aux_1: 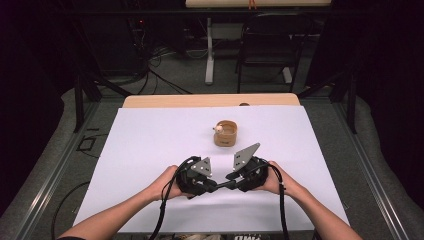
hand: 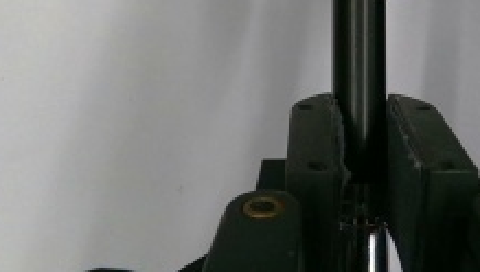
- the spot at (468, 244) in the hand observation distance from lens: 71 mm
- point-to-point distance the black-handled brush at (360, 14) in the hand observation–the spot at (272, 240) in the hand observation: 49 mm
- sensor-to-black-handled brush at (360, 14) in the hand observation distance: 90 mm
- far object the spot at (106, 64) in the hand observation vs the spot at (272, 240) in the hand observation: the spot at (106, 64) in the hand observation
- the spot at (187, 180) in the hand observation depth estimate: 174 mm
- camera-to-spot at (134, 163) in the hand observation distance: 179 mm
